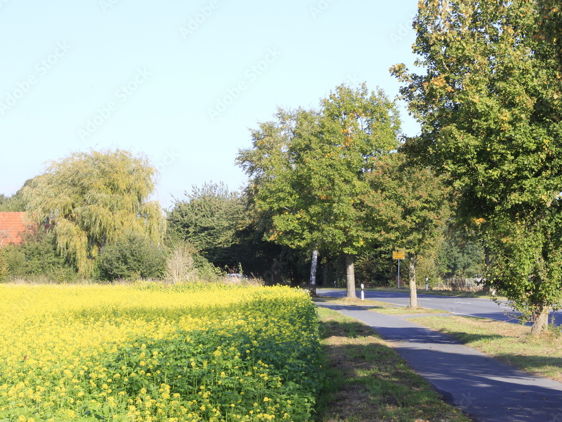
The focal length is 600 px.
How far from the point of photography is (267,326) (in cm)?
1015

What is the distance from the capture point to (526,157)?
13.2 metres

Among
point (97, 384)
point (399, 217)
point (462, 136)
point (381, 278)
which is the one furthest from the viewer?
point (381, 278)

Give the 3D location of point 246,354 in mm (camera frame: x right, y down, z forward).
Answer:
(-467, 1928, 8015)

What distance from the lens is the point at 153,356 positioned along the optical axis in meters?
7.32

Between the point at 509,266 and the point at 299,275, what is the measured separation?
49.5 metres

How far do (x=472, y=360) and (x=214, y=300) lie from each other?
22.8 feet

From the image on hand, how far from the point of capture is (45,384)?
643 cm

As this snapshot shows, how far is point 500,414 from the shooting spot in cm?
804

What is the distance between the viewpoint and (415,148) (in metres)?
16.5

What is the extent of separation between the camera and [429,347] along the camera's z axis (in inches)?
596

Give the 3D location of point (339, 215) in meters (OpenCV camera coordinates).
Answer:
(3.66, 0.28, 37.50)

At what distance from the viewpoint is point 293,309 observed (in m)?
12.8

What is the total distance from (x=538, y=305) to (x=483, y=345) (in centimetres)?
175

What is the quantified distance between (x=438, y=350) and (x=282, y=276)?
47934 millimetres

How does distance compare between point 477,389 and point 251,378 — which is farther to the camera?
point 477,389

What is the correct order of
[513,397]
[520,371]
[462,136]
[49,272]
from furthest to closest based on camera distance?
[49,272] > [462,136] > [520,371] > [513,397]

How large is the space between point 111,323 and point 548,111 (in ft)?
33.7

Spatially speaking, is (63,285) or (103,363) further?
(63,285)

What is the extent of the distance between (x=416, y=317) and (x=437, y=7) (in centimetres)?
1269

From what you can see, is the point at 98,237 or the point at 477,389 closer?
the point at 477,389

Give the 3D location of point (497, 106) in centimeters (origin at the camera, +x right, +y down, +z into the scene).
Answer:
(485, -234, 1339)

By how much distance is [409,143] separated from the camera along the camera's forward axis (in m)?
16.5
